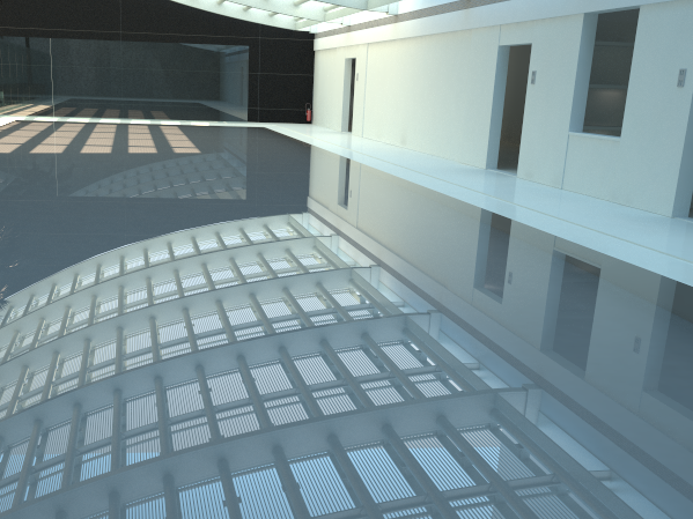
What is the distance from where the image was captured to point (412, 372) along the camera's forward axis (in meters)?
5.83

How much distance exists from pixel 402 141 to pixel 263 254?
18333mm

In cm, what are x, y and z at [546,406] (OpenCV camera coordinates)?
(105, 76, 530)

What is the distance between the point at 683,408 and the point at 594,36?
12607mm

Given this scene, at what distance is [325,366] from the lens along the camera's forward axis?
5858mm

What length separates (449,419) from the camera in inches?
197

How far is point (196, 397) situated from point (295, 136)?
26846 mm

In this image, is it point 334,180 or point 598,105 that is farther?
point 598,105

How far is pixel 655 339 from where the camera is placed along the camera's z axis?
6.99m

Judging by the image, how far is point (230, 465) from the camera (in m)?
4.19

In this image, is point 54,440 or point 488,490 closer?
point 488,490

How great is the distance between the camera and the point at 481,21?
21679 millimetres

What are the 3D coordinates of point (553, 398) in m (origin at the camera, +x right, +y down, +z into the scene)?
(1.11, 0.74, 5.46)

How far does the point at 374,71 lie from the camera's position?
31.1 metres

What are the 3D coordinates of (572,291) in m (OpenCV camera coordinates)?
(1.85, 0.28, 8.58)

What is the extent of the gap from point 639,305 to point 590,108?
11.4 metres

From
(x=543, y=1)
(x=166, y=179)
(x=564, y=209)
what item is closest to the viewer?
(x=564, y=209)

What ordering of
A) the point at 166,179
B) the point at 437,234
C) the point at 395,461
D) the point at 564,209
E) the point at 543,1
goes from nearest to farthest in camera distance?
the point at 395,461 < the point at 437,234 < the point at 564,209 < the point at 166,179 < the point at 543,1

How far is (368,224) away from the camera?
12.3m

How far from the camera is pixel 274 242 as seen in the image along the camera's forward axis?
34.7 ft

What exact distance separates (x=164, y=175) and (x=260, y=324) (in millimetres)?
11143

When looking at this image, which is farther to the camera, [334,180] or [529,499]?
[334,180]

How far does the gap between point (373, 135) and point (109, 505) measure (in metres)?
27.7
